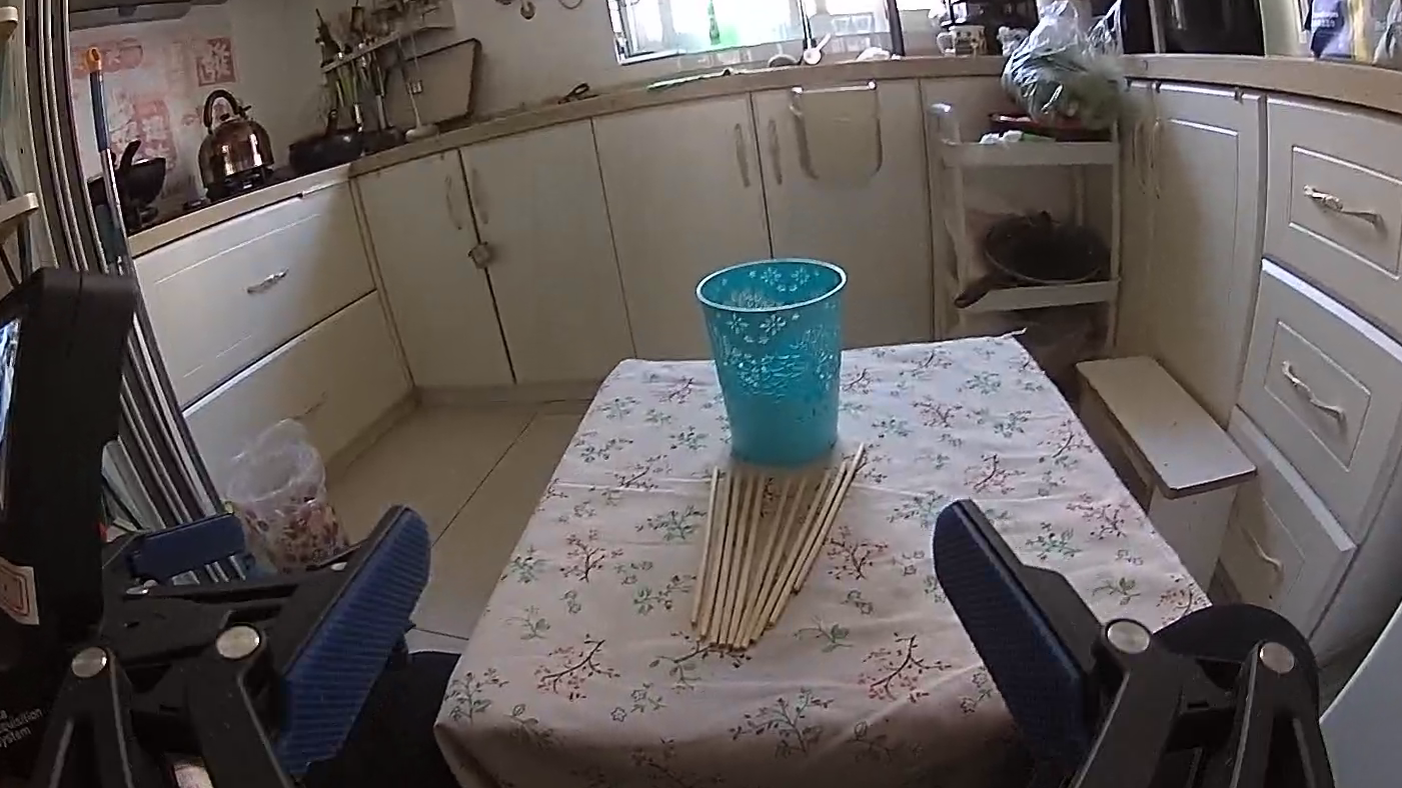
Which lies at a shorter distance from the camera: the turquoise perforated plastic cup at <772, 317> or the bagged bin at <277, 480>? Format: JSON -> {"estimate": "turquoise perforated plastic cup"}
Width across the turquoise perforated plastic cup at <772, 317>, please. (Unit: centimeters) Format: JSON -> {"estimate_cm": 10.7}
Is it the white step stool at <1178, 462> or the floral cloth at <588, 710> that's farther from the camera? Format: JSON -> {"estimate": "white step stool"}
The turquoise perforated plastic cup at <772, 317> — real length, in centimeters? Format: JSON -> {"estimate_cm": 19.6}
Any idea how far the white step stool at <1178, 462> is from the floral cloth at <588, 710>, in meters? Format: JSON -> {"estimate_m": 0.776}
